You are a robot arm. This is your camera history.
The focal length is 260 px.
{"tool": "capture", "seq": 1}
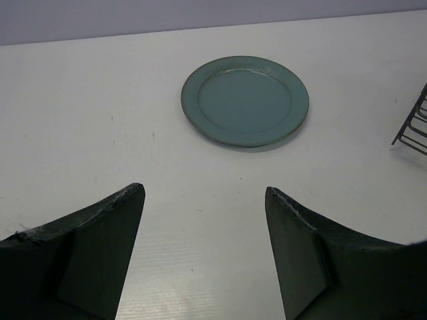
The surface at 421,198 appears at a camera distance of thirty-six centimetres.
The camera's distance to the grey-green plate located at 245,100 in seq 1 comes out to forty-six centimetres.
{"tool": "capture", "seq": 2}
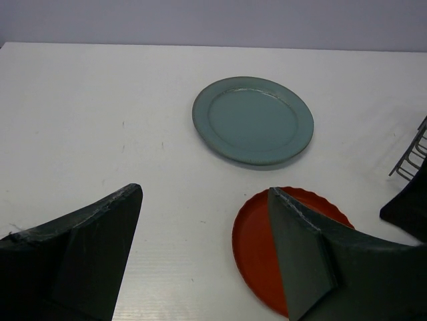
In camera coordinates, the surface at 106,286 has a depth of ten centimetres.
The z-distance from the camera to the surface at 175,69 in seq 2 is fifty-seven centimetres.
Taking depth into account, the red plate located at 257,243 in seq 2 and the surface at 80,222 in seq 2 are twenty-nine centimetres apart.
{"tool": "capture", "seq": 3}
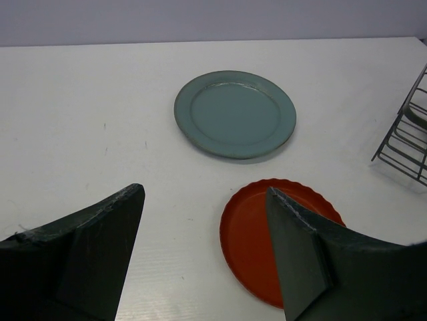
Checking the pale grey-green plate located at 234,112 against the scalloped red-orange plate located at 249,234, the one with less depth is the scalloped red-orange plate.
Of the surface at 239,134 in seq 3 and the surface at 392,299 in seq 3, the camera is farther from the surface at 239,134 in seq 3.
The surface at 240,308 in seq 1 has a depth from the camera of twenty-nine centimetres.
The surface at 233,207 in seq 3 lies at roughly thirty-seven centimetres from the camera.
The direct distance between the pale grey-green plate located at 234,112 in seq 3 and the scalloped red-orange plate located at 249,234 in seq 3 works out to twenty-three centimetres.
